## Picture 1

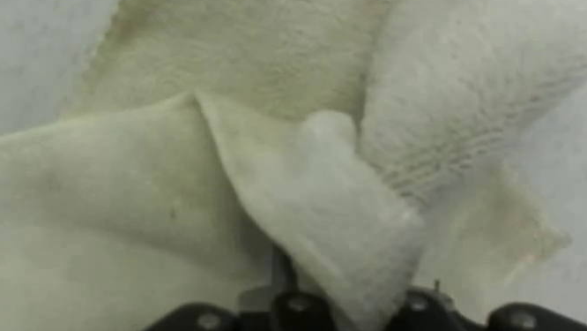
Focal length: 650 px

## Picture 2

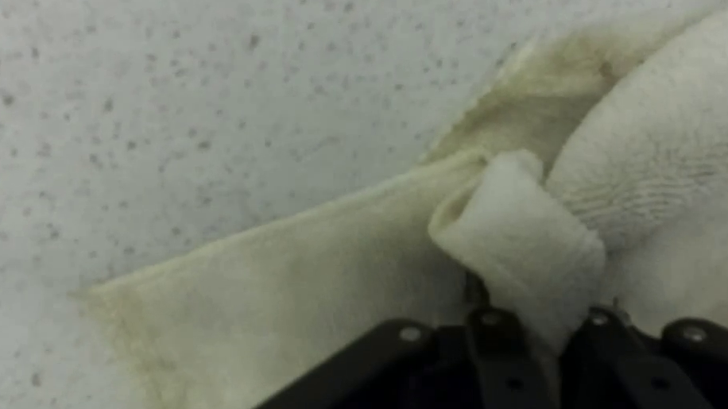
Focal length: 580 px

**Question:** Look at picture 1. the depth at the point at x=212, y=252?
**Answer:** approximately 6.3 inches

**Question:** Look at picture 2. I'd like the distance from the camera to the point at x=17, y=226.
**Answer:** approximately 5.8 inches

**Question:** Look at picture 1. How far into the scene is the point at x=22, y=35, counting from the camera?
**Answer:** approximately 6.8 inches

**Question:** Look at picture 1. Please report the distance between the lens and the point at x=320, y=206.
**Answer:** approximately 5.4 inches

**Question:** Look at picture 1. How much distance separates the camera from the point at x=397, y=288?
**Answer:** approximately 5.4 inches

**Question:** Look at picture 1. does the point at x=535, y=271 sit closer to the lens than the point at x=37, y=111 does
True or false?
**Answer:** false

